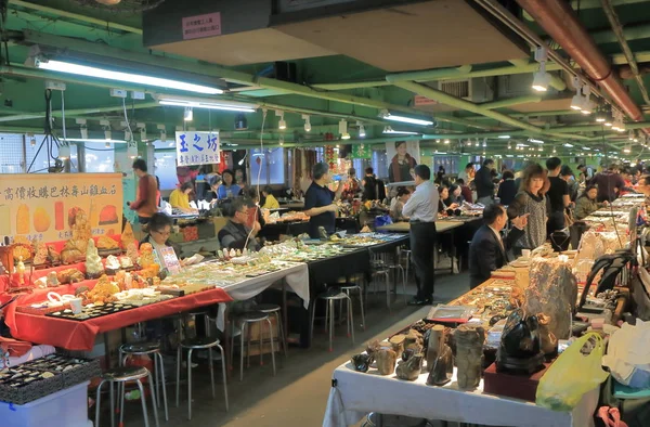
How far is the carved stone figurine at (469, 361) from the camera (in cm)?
265.8
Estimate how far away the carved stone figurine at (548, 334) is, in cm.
267.7
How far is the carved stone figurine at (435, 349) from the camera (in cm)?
286.3
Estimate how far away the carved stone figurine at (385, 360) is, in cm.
288.5
